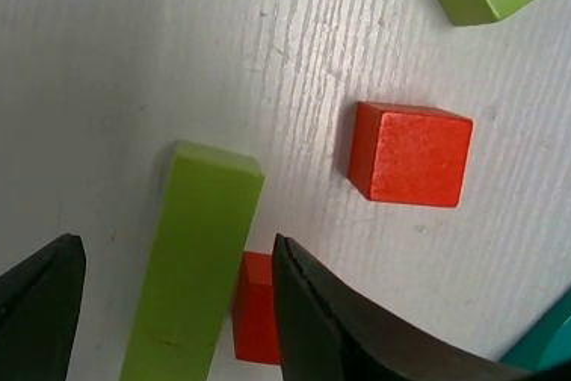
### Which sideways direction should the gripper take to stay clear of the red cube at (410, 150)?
left

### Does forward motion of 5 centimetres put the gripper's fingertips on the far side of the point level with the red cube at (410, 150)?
Yes.

